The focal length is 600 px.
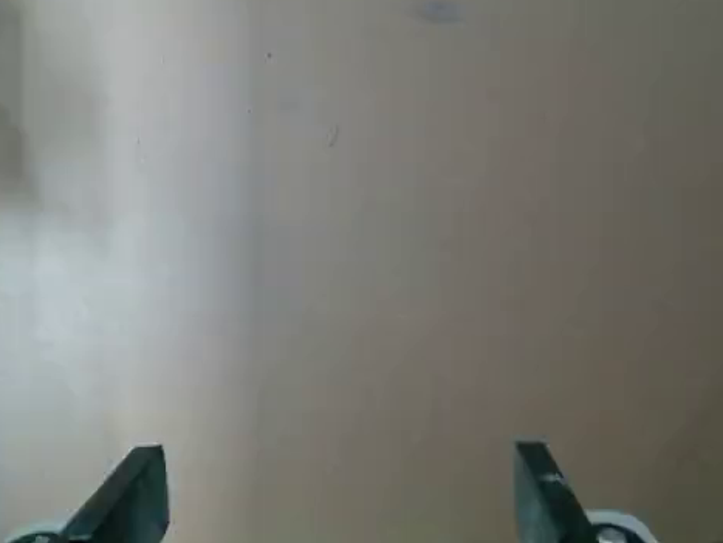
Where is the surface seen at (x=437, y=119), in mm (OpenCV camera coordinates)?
(72, -144, 558)

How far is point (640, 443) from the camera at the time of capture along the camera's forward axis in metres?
0.616

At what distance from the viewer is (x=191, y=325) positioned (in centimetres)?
62.6

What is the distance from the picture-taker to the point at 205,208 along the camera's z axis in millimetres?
596

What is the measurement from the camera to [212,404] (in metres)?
0.645

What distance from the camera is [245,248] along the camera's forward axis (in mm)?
602

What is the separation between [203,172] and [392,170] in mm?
185

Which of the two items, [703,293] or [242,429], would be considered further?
[242,429]

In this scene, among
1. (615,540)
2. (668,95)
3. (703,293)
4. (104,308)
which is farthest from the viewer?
(104,308)

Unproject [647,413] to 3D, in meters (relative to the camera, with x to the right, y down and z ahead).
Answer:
(0.292, 0.145, 0.609)

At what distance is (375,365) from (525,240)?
19.7 centimetres

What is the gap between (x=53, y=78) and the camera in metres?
0.579

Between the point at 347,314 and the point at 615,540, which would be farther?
the point at 347,314

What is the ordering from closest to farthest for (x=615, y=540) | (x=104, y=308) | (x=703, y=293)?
1. (x=615, y=540)
2. (x=703, y=293)
3. (x=104, y=308)

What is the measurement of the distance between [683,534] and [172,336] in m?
0.577

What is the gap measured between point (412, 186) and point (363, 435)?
10.49 inches

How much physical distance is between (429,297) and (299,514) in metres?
0.282

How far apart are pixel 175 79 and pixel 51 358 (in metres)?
0.324

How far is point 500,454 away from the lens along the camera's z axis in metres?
0.631

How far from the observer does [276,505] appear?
66.7 centimetres

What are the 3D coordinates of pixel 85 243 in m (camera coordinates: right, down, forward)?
(-0.280, -0.029, 0.615)

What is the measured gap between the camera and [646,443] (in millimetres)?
616

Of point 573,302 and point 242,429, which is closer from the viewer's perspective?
point 573,302
